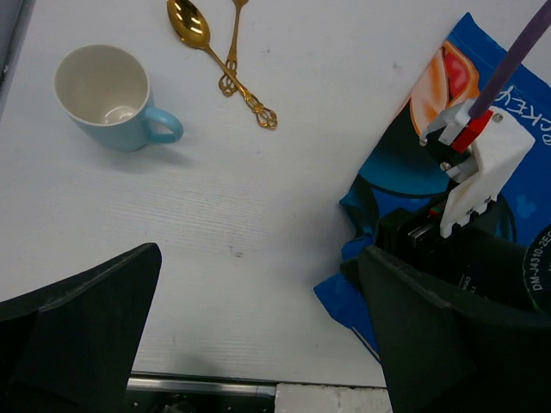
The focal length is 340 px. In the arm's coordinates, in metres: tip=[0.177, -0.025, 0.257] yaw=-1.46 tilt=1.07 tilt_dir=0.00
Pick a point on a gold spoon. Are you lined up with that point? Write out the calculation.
Gold spoon: pixel (188, 21)
Spot straight below the gripper: (222, 263)
Offset right in the image ~ -0.053 m
Offset up in the image ~ 0.291 m
Image right, in the arm's axes = (cos(yaw), sin(yaw)) = (cos(-1.46), sin(-1.46)) = (0.111, -0.994)
Image up, in the arm's axes = (-sin(yaw), cos(yaw)) = (0.994, 0.111)
Move = offset right * image right + offset up * image up = -0.053 * (0.111, -0.994) + 0.291 * (0.994, 0.111) = (0.283, 0.085) m
New position = tip + move = (0.177, -0.025) + (0.283, 0.085) = (0.460, 0.060) m
Length of the move = sqrt(0.283**2 + 0.085**2) = 0.295 m
Lined up (within 0.02 m)? 0.295 >= 0.02, so no
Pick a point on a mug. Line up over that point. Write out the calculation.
Mug: pixel (102, 88)
Spot straight below the gripper: (222, 263)
Offset right in the image ~ -0.134 m
Offset up in the image ~ 0.177 m
Image right, in the arm's axes = (cos(yaw), sin(yaw)) = (cos(-1.46), sin(-1.46)) = (0.111, -0.994)
Image up, in the arm's axes = (-sin(yaw), cos(yaw)) = (0.994, 0.111)
Move = offset right * image right + offset up * image up = -0.134 * (0.111, -0.994) + 0.177 * (0.994, 0.111) = (0.161, 0.153) m
New position = tip + move = (0.177, -0.025) + (0.161, 0.153) = (0.338, 0.128) m
Length of the move = sqrt(0.161**2 + 0.153**2) = 0.222 m
Lined up before the move (within 0.02 m)? 0.222 >= 0.02, so no
